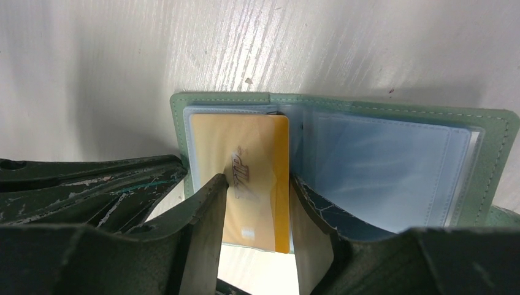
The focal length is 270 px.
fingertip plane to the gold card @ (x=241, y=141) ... 0.4 inches
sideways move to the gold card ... left 0.3 inches
